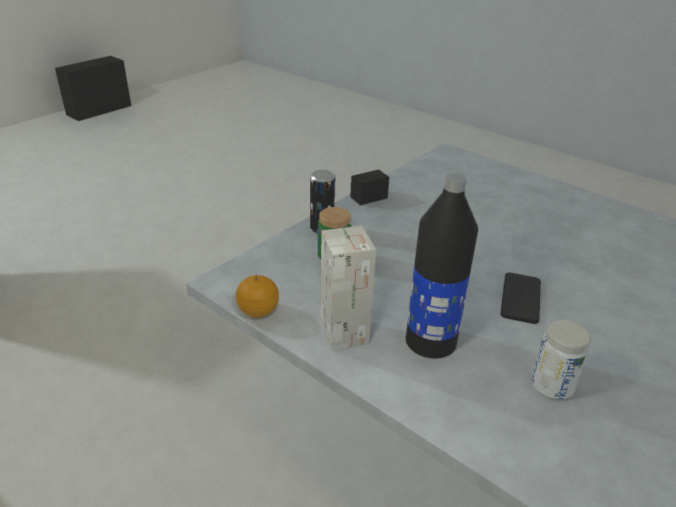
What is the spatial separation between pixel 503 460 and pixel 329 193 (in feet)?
2.093

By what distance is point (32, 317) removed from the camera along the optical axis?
1978mm

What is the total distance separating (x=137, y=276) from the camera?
2180mm

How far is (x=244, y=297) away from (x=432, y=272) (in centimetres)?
33.1

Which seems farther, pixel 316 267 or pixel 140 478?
pixel 140 478

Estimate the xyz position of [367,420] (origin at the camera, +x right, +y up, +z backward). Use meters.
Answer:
(0.084, -0.467, -1.655)

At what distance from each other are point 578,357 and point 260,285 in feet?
1.702

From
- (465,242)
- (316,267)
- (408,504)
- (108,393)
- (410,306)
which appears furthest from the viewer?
(108,393)

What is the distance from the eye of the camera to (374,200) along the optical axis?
1419 mm

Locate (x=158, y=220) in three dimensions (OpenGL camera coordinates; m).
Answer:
(-0.762, 0.138, -2.510)

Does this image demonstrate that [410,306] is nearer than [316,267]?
Yes

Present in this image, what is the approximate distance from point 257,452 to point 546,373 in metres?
0.912

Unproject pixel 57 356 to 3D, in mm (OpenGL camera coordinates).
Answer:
(-869, -317, -1830)

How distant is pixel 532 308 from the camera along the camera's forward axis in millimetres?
1086

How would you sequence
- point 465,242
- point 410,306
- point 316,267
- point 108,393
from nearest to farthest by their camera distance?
point 465,242
point 410,306
point 316,267
point 108,393

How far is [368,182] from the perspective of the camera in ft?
4.529

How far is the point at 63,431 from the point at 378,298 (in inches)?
40.47

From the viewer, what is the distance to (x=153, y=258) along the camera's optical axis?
7.471ft

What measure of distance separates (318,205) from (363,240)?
0.350m

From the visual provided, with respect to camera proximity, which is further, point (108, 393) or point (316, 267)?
point (108, 393)

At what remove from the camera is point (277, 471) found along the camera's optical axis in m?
1.509

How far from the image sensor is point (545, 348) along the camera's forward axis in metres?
0.883

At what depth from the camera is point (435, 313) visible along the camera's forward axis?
3.049 feet
